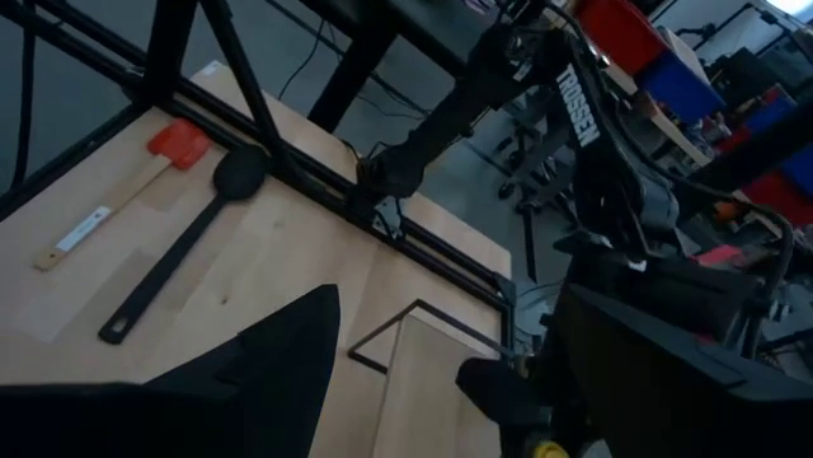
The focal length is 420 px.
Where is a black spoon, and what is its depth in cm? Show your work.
Position in the image: (238, 177)
Edge pixels: (119, 343), (258, 148)
Size in the image = sqrt((258 - 119)**2 + (343 - 148)**2) = 239 px
Real size ~ 33.8 cm
Depth = focal length * real size / size in the image = 420 * 33.8 / 239 = 59.4 cm
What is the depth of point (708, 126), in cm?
231.0
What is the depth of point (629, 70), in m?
2.251
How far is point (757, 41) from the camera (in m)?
4.278
